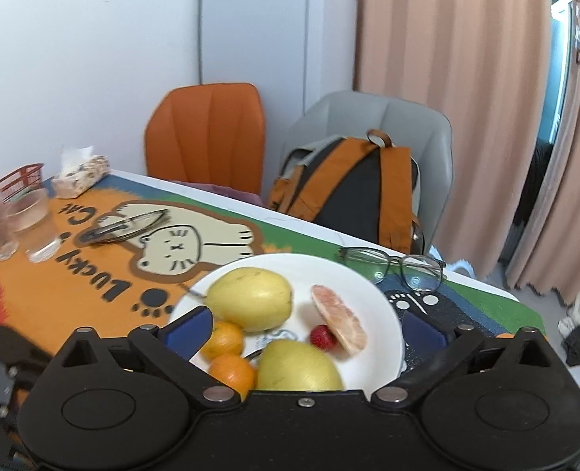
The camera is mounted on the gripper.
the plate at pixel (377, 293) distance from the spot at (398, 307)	5.8 centimeters.
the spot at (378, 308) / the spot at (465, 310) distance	13.2 centimeters.
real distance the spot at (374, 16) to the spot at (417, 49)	25.1 centimeters.
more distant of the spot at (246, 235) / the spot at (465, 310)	The spot at (246, 235).
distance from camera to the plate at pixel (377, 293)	27.3 centimeters.
